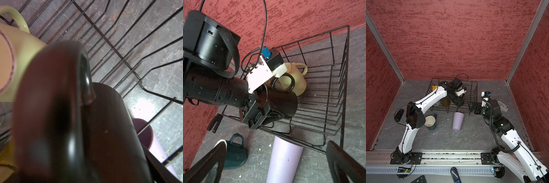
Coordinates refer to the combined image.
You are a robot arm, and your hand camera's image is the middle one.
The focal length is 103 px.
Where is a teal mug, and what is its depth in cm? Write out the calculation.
Location: (236, 155)
Edges: (231, 136), (237, 168)
Size in the image = sqrt((237 - 231)^2 + (168 - 136)^2) = 33 px
Real size ≈ 11.0 cm
Depth = focal length * real size / size in the image = 103 * 11.0 / 33 = 34.3 cm
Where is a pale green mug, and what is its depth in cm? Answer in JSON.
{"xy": [298, 79], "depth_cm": 34.5}
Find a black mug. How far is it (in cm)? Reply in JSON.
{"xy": [282, 101], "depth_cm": 25.3}
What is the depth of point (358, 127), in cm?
27.1
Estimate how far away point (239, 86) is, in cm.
20.2
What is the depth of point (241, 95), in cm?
20.2
